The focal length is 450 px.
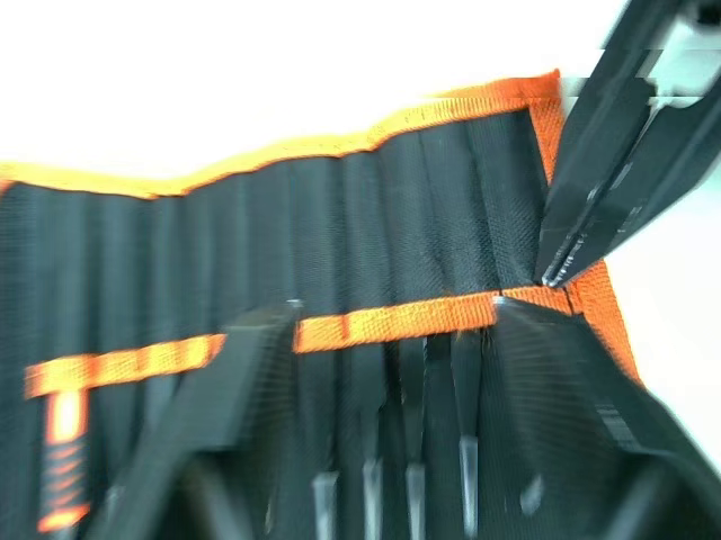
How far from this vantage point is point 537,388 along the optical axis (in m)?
0.071

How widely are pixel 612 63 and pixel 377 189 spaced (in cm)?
6.5

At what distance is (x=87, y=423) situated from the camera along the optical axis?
11.4 centimetres

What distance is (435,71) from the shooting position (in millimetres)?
140

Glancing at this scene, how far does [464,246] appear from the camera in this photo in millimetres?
110

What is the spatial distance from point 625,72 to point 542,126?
1.10 inches

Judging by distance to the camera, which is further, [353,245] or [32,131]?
[32,131]

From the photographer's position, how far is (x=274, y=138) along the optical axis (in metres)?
0.153

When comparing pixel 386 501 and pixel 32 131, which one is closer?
pixel 386 501

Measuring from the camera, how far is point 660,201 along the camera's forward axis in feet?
0.334

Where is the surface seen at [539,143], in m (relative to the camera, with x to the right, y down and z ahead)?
(0.052, -0.036, 0.127)

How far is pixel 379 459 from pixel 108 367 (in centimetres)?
7.6

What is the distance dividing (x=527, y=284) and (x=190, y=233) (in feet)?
0.300

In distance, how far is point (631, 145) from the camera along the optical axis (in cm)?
10.3

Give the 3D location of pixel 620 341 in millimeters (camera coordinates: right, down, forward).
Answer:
(64, 18, 108)

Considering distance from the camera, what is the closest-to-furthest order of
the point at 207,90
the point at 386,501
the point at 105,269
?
the point at 386,501, the point at 105,269, the point at 207,90

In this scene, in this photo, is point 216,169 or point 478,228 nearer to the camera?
point 478,228

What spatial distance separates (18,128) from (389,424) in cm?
21.3

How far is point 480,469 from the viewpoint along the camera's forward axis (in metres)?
0.096

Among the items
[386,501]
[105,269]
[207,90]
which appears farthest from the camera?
[207,90]

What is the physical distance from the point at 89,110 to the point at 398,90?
135 millimetres

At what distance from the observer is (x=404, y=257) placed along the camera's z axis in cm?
11.2

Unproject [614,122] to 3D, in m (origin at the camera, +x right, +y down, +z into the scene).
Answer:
(0.061, -0.035, 0.104)
